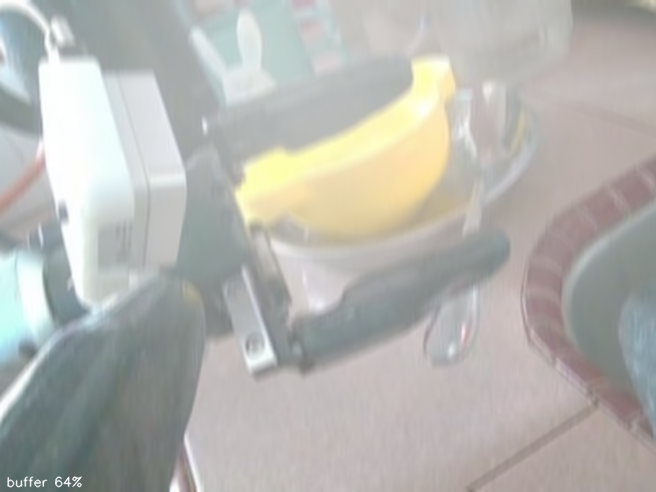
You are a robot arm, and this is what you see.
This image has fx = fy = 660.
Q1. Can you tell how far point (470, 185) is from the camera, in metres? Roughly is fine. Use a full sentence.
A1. The distance from the camera to point (470, 185) comes out to 0.32 metres.

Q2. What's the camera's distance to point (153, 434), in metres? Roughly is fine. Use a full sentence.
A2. From the look of it, point (153, 434) is 0.08 metres from the camera.

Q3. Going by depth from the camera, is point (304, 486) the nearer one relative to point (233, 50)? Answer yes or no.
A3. yes

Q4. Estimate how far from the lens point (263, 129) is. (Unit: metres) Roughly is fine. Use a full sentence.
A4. The distance from the camera to point (263, 129) comes out to 0.24 metres.

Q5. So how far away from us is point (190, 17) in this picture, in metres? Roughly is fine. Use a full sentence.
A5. The estimated depth of point (190, 17) from the camera is 0.54 metres.

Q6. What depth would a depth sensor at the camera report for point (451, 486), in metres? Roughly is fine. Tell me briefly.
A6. The distance from the camera to point (451, 486) is 0.22 metres.

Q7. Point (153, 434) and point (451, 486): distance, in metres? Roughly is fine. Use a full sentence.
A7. A string stretched from point (153, 434) to point (451, 486) would measure 0.16 metres.

